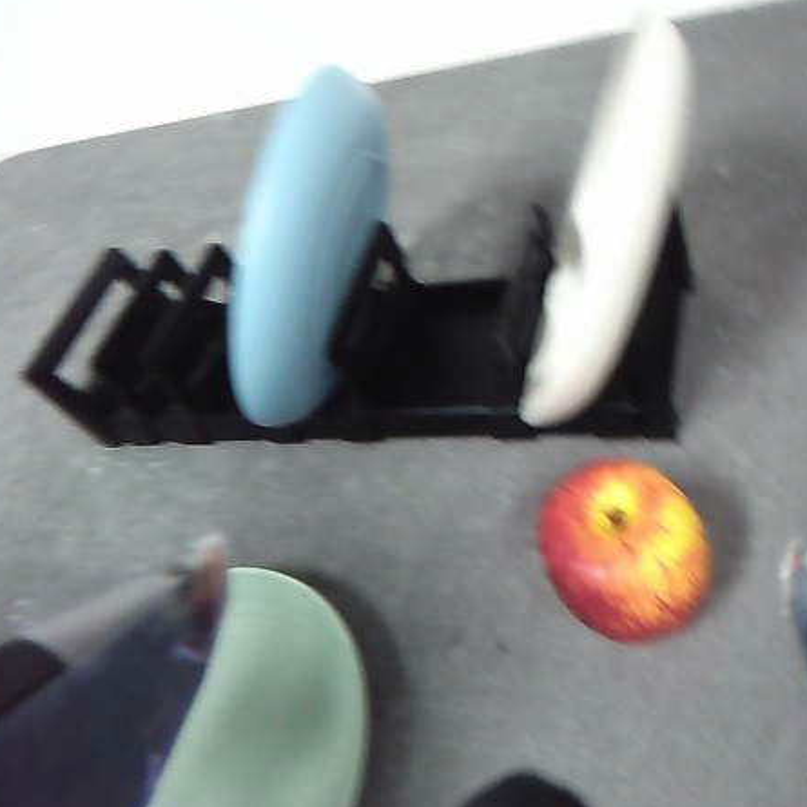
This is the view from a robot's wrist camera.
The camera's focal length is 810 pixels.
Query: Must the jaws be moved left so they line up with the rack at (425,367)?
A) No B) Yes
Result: B)
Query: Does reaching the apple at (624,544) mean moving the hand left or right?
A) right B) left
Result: A)
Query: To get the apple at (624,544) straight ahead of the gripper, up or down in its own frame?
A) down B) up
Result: A)
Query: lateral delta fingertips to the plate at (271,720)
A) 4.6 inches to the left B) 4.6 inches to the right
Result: A)
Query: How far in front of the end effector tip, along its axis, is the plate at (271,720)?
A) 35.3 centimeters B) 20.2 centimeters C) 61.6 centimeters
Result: B)
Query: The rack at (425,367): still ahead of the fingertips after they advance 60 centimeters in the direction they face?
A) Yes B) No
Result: B)
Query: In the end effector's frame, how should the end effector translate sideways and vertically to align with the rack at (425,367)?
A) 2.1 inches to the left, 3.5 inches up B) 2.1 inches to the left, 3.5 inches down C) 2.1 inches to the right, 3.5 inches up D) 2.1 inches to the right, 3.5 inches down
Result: B)
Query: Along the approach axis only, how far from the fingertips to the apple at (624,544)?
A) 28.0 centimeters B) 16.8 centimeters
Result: B)
